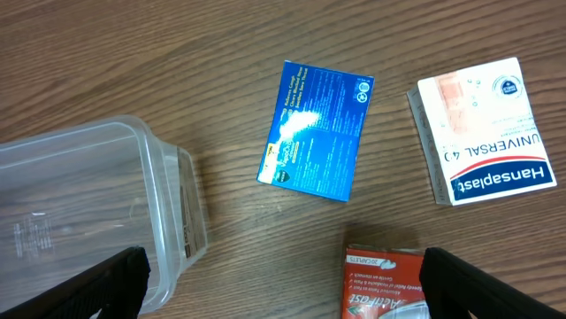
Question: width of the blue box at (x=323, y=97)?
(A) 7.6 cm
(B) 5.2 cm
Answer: A

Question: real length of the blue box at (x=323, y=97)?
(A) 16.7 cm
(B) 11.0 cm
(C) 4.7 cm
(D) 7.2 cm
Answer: B

